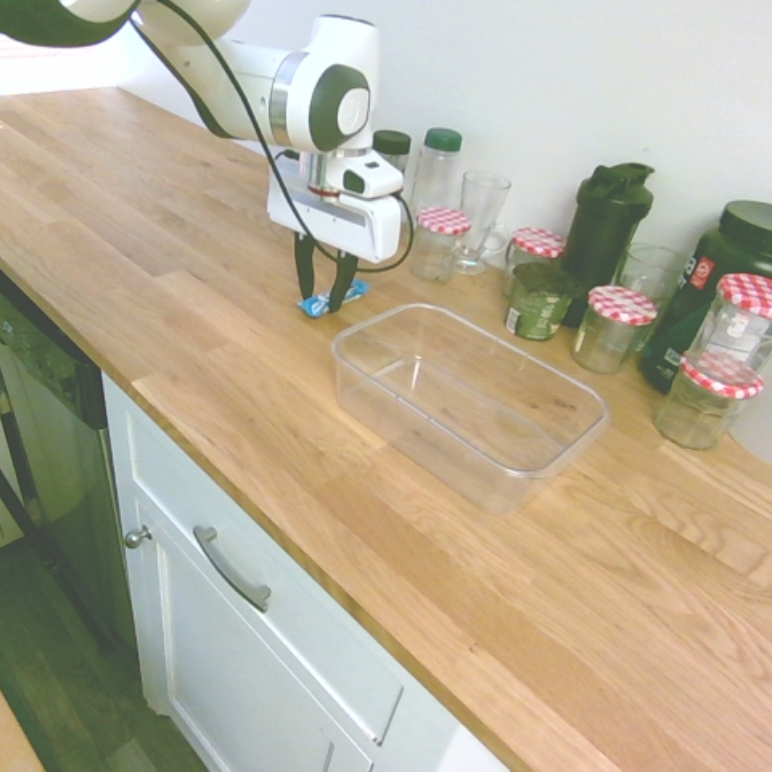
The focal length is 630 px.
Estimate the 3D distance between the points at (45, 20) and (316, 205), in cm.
53.6
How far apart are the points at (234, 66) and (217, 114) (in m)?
0.050
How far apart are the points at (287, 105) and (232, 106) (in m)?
0.066
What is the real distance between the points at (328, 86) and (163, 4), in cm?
22.4
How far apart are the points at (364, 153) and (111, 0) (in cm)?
48.0
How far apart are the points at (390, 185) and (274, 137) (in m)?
0.149
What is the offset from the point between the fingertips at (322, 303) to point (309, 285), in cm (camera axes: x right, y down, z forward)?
-1.8, -2.6, 0.7
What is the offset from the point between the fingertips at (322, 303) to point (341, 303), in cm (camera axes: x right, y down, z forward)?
2.5, 0.4, -3.1
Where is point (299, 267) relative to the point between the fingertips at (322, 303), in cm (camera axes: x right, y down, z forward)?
-3.1, -4.7, -1.1
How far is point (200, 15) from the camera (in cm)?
43.8
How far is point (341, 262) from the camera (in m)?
0.810
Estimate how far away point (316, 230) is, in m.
0.811
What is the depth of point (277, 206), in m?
0.845
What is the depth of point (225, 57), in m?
0.640
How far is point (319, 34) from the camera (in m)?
0.649
